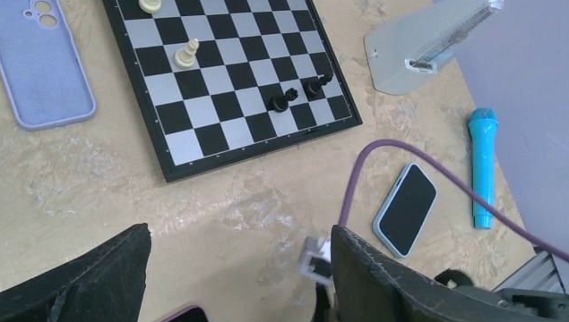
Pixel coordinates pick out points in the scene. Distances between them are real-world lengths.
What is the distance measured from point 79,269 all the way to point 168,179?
0.32 m

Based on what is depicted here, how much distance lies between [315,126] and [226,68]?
0.15 m

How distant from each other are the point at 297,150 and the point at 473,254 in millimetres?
384

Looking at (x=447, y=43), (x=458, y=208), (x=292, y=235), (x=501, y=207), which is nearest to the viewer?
(x=292, y=235)

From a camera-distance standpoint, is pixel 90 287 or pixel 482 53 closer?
pixel 90 287

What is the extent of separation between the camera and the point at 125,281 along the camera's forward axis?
4.52 inches

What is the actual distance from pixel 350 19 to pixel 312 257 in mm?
488

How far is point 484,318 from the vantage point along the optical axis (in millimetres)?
64

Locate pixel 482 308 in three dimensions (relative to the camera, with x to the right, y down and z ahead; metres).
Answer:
(0.038, 0.029, 0.076)

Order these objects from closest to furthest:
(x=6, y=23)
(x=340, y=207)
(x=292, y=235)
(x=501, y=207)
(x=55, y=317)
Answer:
(x=55, y=317), (x=6, y=23), (x=292, y=235), (x=340, y=207), (x=501, y=207)

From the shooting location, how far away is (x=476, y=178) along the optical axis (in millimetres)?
721

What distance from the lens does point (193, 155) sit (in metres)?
0.43

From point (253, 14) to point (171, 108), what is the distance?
0.639 feet

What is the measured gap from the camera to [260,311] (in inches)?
17.43

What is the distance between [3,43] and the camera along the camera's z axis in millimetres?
371

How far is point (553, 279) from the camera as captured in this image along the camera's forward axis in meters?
0.78

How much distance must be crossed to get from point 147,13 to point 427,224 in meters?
0.52

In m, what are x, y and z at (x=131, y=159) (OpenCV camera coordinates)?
(-0.168, -0.001, 0.411)

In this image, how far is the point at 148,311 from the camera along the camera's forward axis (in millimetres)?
379

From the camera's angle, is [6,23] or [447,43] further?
[447,43]

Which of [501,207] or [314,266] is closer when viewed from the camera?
[314,266]

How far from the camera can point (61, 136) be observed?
14.95 inches

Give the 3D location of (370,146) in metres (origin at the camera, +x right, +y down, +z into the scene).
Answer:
(0.134, -0.023, 0.614)
